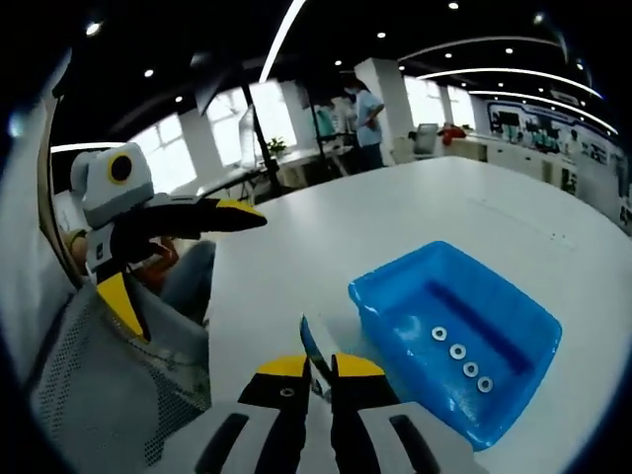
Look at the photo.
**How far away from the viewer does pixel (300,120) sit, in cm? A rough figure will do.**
375 centimetres from the camera.

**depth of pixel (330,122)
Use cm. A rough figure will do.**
It's about 153 centimetres away.

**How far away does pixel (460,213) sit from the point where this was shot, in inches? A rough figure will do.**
13 inches or so.

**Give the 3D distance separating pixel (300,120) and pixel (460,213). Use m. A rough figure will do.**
Roughly 4.39 metres in a straight line.

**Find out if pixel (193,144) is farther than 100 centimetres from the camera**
yep

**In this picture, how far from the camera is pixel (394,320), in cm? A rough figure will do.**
Estimated at 19 centimetres.

